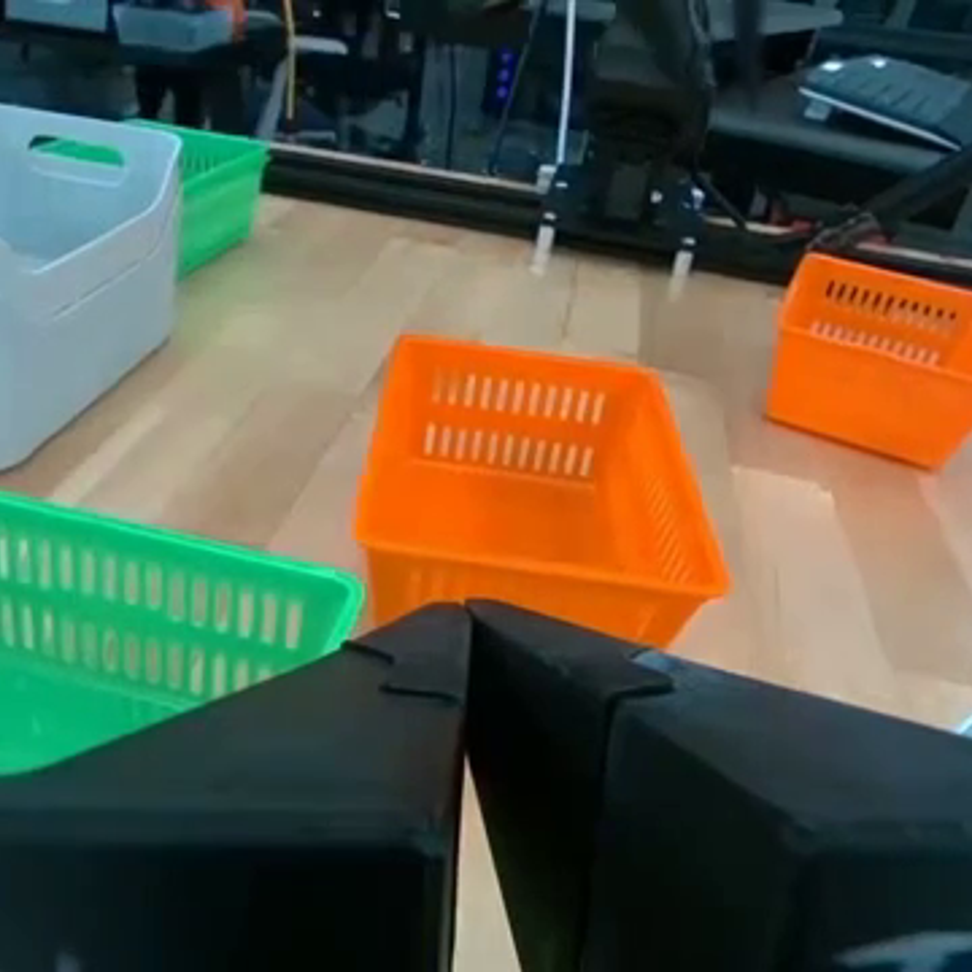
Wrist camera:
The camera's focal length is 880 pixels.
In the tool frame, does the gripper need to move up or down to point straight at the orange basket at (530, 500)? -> The gripper should go down.
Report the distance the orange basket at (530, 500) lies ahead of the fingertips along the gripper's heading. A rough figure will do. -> Something like 26cm.
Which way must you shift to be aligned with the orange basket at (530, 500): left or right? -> That's right.
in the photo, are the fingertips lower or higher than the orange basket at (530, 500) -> The fingertips are lower in the photo.
